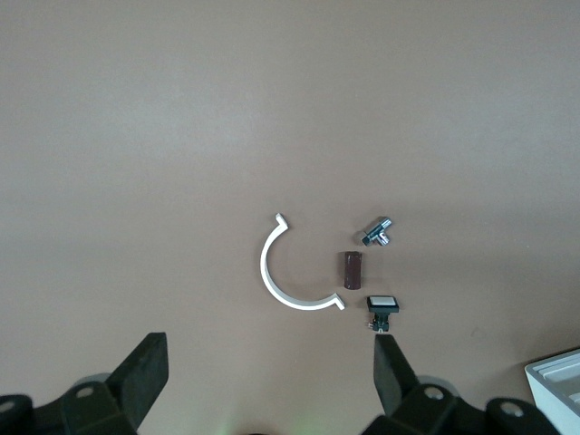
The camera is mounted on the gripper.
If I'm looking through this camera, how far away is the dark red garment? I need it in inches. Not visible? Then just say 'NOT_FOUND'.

NOT_FOUND

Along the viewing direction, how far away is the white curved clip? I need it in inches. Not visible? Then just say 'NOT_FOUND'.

~24.2 in

